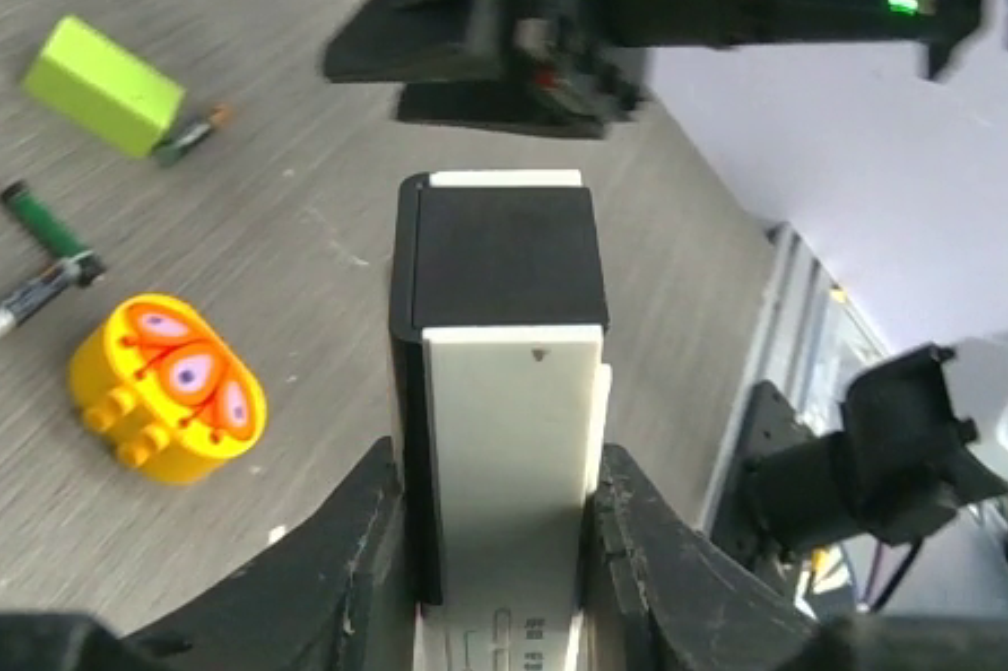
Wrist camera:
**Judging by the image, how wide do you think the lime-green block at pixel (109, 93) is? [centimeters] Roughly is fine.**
About 3 cm across.

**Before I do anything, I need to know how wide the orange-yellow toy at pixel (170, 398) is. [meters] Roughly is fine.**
About 0.06 m across.

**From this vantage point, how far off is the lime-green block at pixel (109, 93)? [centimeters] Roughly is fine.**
Roughly 36 cm from the viewpoint.

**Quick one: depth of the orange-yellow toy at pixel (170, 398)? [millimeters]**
About 320 mm.

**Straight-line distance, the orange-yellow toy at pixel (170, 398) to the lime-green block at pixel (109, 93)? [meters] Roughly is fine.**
Somewhere around 0.13 m.

